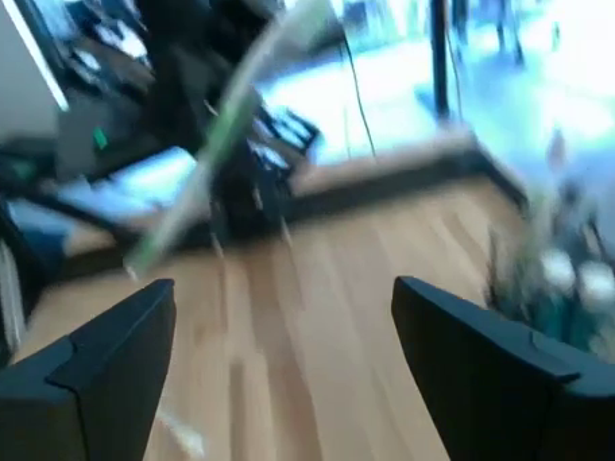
Depth of the station near (559, 267) from the viewer? Give it in inches. Number only.
Answer:
14.5
In which lateral direction, left or right, does the station near (559, 267) sit relative to the gripper?
Answer:
right
